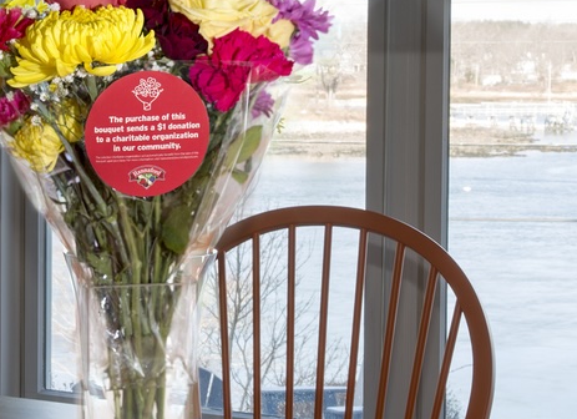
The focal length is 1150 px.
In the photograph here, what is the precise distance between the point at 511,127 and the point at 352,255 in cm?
46

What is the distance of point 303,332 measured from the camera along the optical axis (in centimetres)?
280

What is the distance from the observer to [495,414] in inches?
105

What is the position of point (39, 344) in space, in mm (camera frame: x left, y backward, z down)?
(656, -2989, 356)

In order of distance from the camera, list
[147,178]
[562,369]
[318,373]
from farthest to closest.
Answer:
[562,369], [318,373], [147,178]

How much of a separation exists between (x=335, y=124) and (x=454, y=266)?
3.32ft

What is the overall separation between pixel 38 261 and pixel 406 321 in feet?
3.24

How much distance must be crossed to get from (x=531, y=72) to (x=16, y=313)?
143 centimetres

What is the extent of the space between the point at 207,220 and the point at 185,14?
0.20 meters

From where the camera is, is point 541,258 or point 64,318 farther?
point 541,258

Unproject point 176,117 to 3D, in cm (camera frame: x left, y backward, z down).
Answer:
(10, -107, -9)

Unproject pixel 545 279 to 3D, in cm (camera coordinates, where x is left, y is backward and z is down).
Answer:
(-57, -262, 16)

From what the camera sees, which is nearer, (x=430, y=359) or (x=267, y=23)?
(x=267, y=23)

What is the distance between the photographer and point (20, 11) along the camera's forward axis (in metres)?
1.07

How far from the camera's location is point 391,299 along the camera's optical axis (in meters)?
1.76

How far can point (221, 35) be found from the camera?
3.55 feet

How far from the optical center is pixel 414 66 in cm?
265

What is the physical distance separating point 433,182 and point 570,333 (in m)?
0.45

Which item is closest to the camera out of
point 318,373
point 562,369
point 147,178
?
point 147,178

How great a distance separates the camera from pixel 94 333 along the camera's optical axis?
1100 mm

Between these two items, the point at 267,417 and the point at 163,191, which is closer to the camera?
the point at 163,191

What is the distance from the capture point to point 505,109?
2626 mm

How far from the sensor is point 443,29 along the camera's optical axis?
263cm
